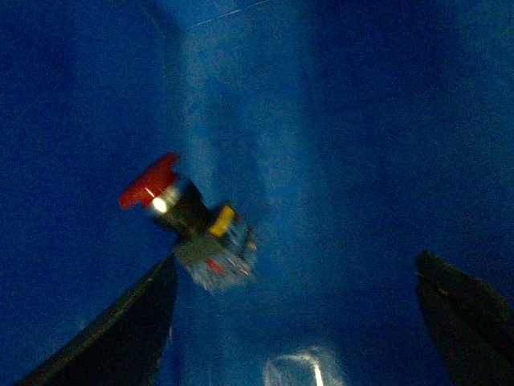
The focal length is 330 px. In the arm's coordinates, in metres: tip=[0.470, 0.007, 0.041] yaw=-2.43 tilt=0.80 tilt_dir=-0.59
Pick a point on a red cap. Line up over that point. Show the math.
Red cap: pixel (157, 177)
Where the gripper would land: (327, 274)
Offset right in the picture ≈ -0.074 m
Offset up in the picture ≈ 0.049 m
Picture right, in the arm's axes = (cos(yaw), sin(yaw)) = (cos(-2.43), sin(-2.43)) = (-0.757, -0.653)
Picture up, in the arm's axes = (-sin(yaw), cos(yaw)) = (0.653, -0.757)
Move = offset right × picture right + offset up × picture up = -0.074 × (-0.757, -0.653) + 0.049 × (0.653, -0.757) = (0.088, 0.011) m
Goal = tip + move = (0.470, 0.007) + (0.088, 0.011) = (0.558, 0.018) m
Length of the move = √(0.088² + 0.011²) = 0.089 m
Lined up before the move (within 0.02 m)? 0.089 ≥ 0.02, so no
